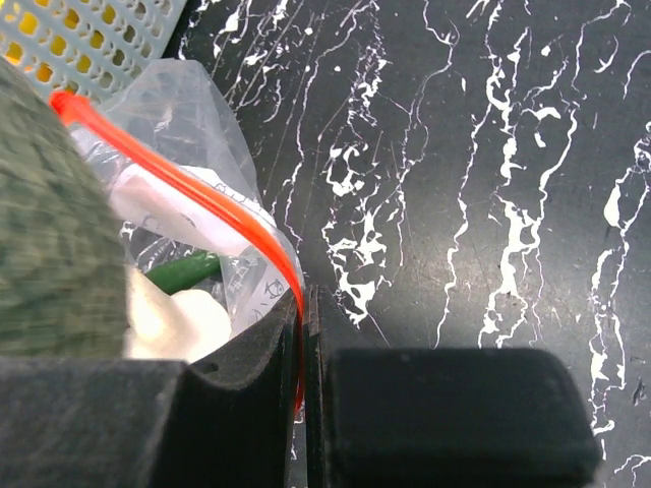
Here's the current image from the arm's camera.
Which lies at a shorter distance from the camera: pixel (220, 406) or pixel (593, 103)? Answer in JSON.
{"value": "pixel (220, 406)"}
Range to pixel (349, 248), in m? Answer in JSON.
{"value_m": 0.301}
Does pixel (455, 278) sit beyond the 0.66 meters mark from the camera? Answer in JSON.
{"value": false}
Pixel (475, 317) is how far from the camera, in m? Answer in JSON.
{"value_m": 0.268}
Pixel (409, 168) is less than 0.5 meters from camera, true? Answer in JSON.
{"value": true}
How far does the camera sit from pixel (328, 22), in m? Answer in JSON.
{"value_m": 0.340}
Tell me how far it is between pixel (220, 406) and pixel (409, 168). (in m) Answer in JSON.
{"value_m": 0.272}
